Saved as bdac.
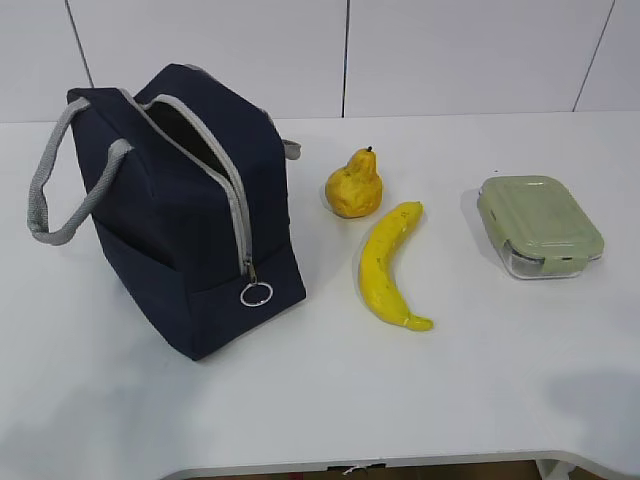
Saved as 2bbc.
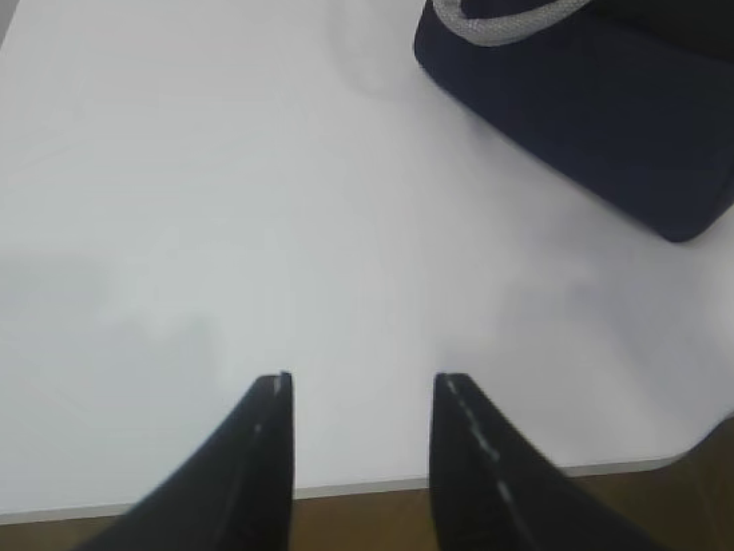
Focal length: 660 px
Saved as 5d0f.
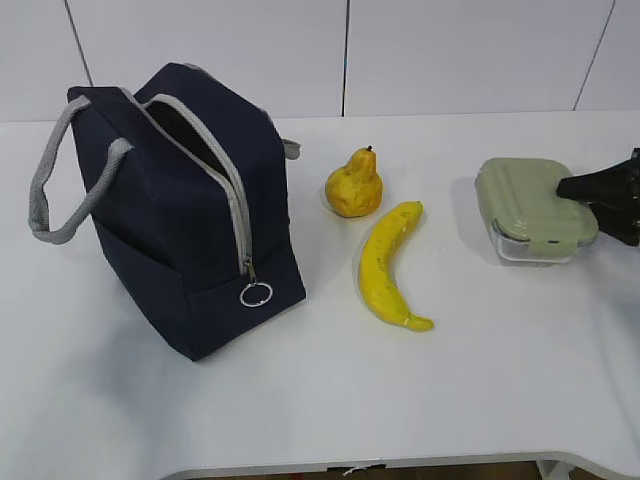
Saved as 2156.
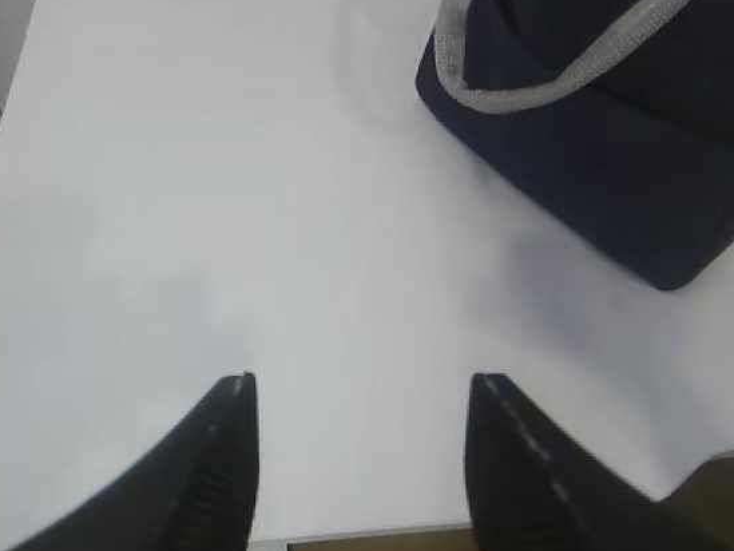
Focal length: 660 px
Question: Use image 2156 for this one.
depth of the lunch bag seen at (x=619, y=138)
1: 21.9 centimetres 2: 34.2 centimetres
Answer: 2

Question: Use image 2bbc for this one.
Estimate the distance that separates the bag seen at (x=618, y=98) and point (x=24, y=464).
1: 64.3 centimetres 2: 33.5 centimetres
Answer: 2

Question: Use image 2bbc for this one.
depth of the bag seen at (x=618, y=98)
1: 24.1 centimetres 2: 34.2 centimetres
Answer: 2

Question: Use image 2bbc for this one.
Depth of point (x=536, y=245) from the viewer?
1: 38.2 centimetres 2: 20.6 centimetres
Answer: 1

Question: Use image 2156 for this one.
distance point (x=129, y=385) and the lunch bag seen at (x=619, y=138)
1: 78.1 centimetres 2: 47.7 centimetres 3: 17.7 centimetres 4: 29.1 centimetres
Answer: 4

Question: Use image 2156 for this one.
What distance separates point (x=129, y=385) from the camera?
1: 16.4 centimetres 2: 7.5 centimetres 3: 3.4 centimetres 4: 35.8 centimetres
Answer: 4

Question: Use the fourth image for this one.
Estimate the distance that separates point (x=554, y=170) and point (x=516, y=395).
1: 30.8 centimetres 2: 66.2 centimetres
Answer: 1

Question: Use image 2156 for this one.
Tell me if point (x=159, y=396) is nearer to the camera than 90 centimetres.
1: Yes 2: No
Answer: 1

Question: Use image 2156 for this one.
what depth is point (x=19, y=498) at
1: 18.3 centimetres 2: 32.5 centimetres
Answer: 2

